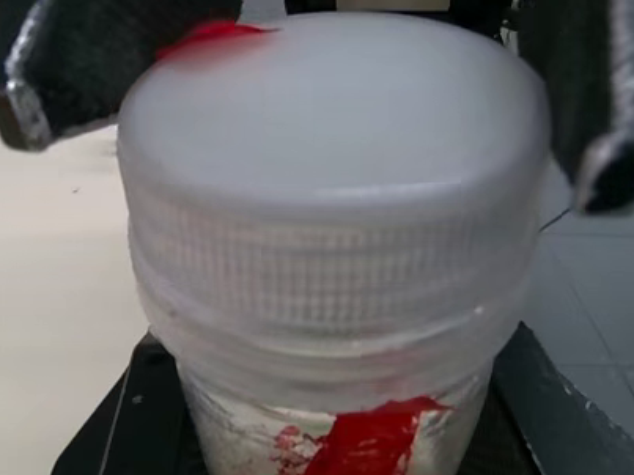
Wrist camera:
Estimate the distance from the camera to the spot at <428, 389>. I need it in metres.
0.055 meters

The spot at <107, 452> from the spot at <416, 411>, distance? I need it in metres.
0.030 meters

what depth is the spot at <169, 420> at
I need it in metres.
0.062 meters

